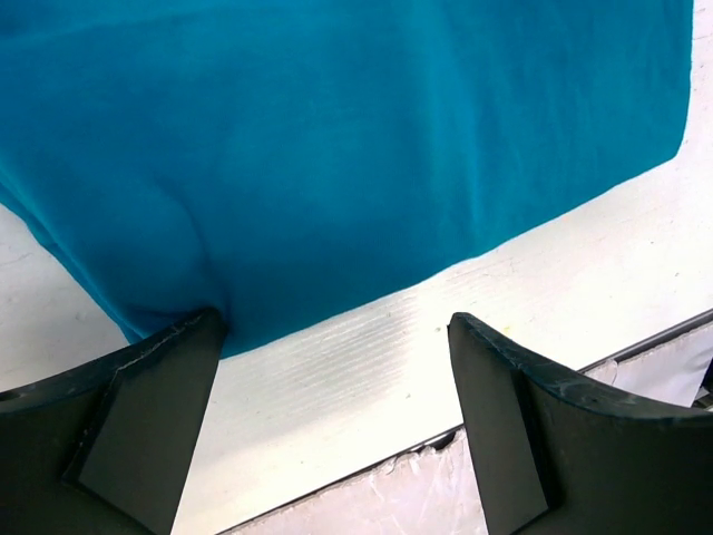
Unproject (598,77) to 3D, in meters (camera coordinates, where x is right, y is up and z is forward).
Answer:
(0.096, 0.074, 0.165)

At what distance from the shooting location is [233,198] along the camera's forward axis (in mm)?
131

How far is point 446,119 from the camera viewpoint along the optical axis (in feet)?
0.468

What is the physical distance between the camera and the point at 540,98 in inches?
6.05

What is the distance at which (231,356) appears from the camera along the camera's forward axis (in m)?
0.164

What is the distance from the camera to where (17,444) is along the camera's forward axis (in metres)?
0.061

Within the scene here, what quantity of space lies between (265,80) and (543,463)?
11.3 cm

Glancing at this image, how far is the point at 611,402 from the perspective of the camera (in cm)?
7.2

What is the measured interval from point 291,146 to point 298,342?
7.8 centimetres

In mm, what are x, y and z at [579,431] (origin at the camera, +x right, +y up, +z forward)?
(34, -24, 64)

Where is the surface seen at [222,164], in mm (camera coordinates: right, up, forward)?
(-36, 31, 126)

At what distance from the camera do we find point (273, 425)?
0.188 metres

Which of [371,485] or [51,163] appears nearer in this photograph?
[51,163]

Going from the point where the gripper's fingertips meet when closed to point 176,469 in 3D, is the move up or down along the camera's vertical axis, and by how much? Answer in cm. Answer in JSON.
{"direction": "down", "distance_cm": 3.5}

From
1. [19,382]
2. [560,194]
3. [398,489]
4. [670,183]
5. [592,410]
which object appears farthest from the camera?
[398,489]

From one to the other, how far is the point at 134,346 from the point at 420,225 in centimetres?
9.9

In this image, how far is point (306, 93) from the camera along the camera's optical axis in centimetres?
12.7

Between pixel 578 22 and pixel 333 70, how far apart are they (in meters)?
0.094

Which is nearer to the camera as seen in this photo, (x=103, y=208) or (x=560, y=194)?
(x=103, y=208)

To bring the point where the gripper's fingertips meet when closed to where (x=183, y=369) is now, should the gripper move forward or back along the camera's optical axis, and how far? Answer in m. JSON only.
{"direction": "back", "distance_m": 0.031}

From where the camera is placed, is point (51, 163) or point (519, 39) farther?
point (519, 39)

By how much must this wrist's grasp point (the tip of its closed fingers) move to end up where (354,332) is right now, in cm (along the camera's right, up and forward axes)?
(0.8, -0.8, 3.2)

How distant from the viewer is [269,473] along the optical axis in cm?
20.0

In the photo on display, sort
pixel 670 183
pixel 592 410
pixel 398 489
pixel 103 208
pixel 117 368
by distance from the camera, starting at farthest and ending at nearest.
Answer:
pixel 398 489
pixel 670 183
pixel 103 208
pixel 117 368
pixel 592 410

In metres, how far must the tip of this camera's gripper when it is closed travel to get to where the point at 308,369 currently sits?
0.041

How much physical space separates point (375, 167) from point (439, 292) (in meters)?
0.069

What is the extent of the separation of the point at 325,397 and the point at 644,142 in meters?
0.177
